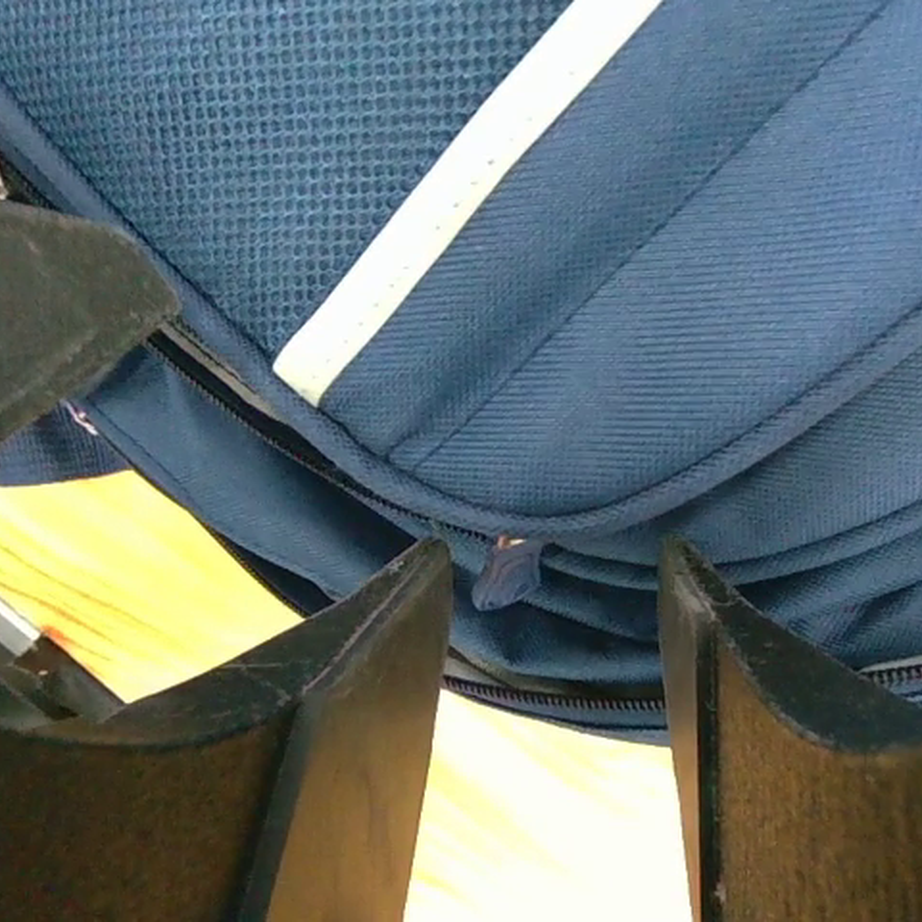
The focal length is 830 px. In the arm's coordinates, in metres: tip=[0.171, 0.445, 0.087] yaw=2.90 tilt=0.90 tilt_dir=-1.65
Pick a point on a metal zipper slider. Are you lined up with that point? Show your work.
Metal zipper slider: pixel (511, 575)
Where the gripper would land if lowered straight down: (558, 562)
Error right in the image: about -0.009 m
Error up in the image: about -0.002 m
Image right, in the arm's axes = (cos(yaw), sin(yaw)) = (cos(2.90), sin(2.90)) = (-0.971, 0.239)
Image up, in the arm's axes = (-sin(yaw), cos(yaw)) = (-0.239, -0.971)
Move = error right * image right + error up * image up = -0.009 * (-0.971, 0.239) + (-0.002) * (-0.239, -0.971) = (0.009, 0.000) m
Goal = tip + move = (0.171, 0.445) + (0.009, 0.000) = (0.180, 0.445) m
Length of the move = sqrt(0.009^2 + 0.000^2) = 0.009 m
Lined up (within 0.02 m)? 0.009 < 0.02, so yes
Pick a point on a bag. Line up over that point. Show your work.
Bag: pixel (890, 296)
Where the gripper would land if lowered straight down: (558, 562)
Error right in the image: about 0.052 m
Error up in the image: about 0.040 m
Image right, in the arm's axes = (cos(yaw), sin(yaw)) = (cos(2.90), sin(2.90)) = (-0.971, 0.239)
Image up, in the arm's axes = (-sin(yaw), cos(yaw)) = (-0.239, -0.971)
Move = error right * image right + error up * image up = 0.052 * (-0.971, 0.239) + 0.040 * (-0.239, -0.971) = (-0.060, -0.026) m
Goal = tip + move = (0.171, 0.445) + (-0.060, -0.026) = (0.111, 0.419) m
Length of the move = sqrt((-0.060)^2 + (-0.026)^2) = 0.065 m
Lined up to begin with (within 0.02 m)? 0.065 >= 0.02, so no
